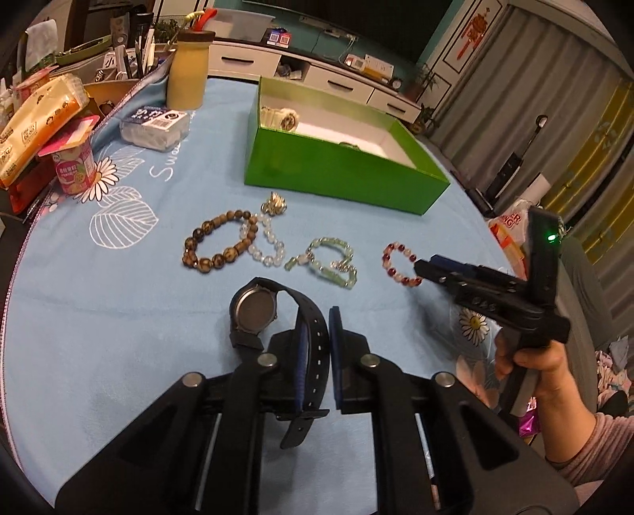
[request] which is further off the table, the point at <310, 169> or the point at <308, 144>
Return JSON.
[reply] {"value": "point at <308, 144>"}
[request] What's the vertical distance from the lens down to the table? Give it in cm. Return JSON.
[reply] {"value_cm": 17}
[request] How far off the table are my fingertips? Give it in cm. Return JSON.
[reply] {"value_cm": 6}
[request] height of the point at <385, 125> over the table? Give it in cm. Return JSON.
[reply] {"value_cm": 5}
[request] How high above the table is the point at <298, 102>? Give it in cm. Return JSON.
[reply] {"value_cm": 4}
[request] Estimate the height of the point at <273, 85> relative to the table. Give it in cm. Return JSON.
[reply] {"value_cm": 6}
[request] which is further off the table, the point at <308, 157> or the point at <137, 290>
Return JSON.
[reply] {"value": "point at <308, 157>"}
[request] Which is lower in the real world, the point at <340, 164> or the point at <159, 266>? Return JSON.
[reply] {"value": "point at <159, 266>"}
